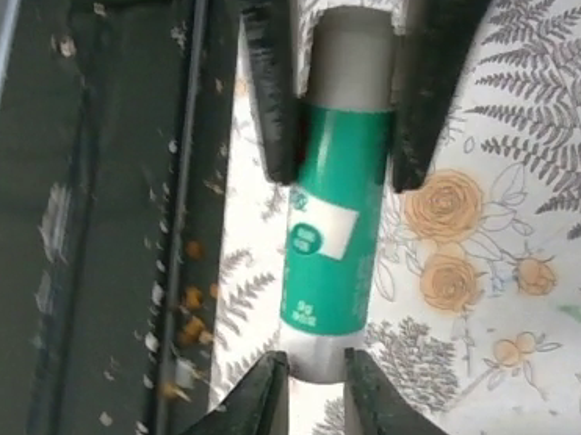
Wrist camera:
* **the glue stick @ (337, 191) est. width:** 0.7 inches
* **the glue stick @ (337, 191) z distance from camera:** 5.2 inches
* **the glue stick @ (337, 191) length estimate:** 3.0 inches
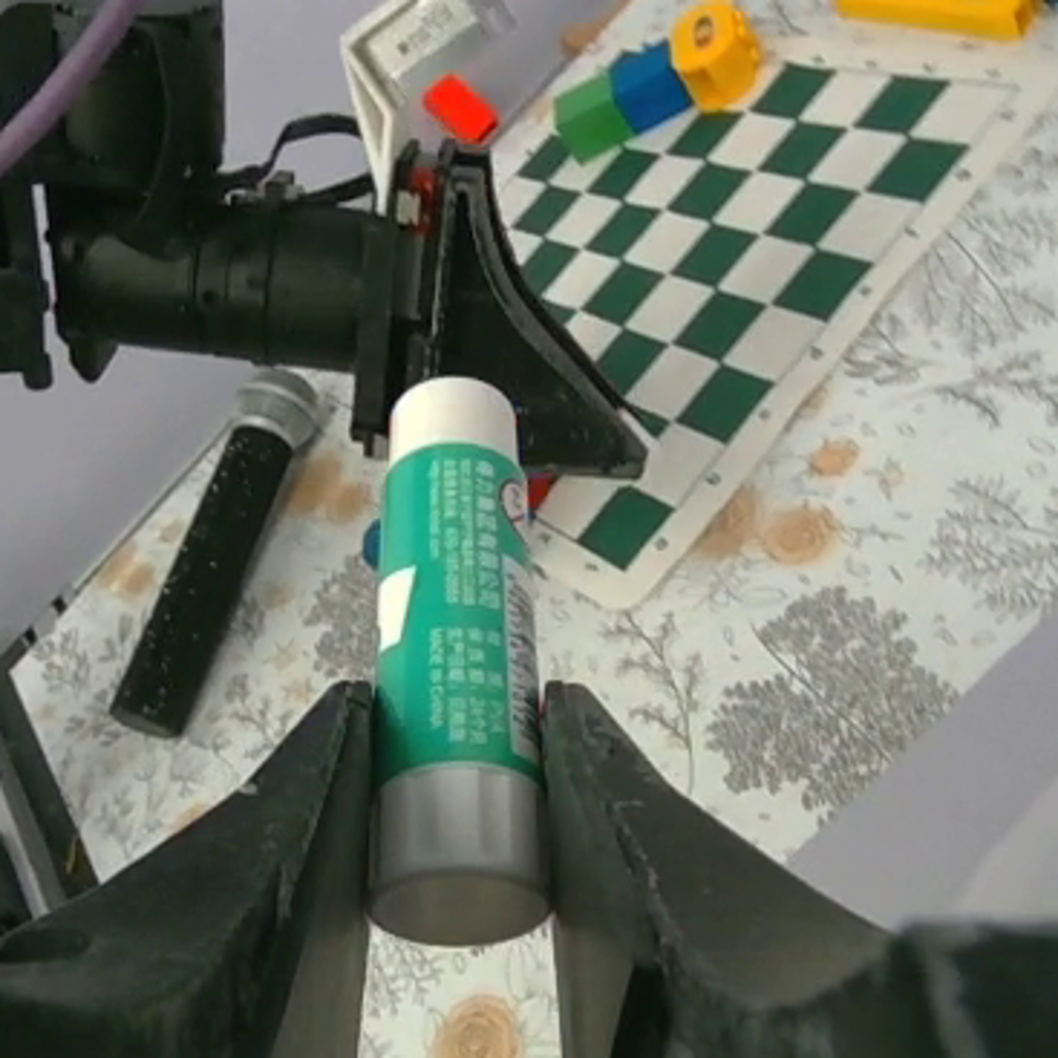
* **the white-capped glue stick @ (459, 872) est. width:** 0.7 inches
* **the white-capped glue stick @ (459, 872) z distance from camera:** 4.8 inches
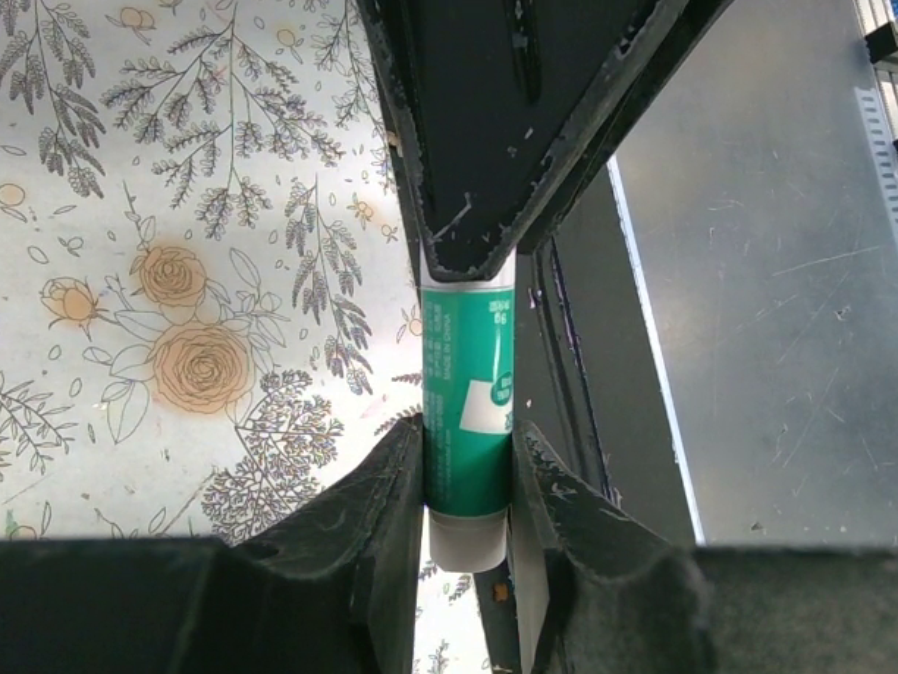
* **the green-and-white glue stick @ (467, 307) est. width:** 0.7 inches
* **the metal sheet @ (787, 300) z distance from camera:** 18.9 inches
